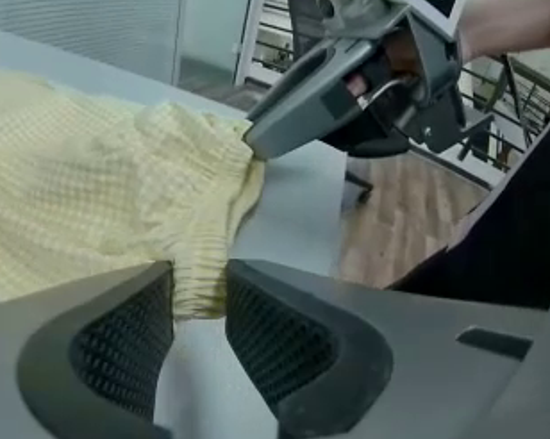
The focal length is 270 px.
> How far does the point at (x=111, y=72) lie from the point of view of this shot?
roughly 309 millimeters
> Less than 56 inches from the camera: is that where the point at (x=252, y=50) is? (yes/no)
no
